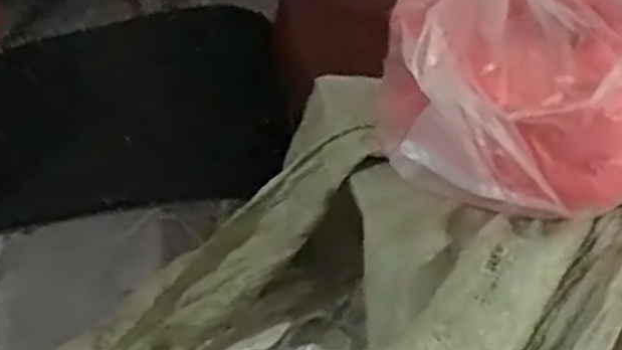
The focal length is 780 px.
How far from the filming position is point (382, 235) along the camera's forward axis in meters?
0.651

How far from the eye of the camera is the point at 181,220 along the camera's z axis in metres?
1.459

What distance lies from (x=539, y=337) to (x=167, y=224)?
3.332ft

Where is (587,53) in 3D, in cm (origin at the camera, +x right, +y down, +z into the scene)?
(21.4, -9.4, 58.2)

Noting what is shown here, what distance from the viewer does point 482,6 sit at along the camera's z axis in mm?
604

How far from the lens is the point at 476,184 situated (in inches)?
23.73

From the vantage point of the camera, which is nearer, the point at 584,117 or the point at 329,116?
the point at 584,117

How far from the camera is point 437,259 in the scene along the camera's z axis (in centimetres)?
60.3

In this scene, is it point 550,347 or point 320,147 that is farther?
point 320,147

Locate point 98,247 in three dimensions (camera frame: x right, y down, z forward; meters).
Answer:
(-0.358, 0.125, 1.459)

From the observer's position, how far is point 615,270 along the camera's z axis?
0.554 meters

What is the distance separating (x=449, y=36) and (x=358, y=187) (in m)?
0.152

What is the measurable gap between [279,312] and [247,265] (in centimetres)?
10.9

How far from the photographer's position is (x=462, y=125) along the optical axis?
576mm

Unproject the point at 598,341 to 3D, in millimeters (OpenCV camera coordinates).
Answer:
(198, 116, 521)

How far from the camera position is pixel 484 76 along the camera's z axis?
0.566 metres

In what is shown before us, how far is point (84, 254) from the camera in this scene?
4.784 ft

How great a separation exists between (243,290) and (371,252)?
180mm

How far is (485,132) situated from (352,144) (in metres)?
0.172

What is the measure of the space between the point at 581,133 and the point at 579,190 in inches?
2.18
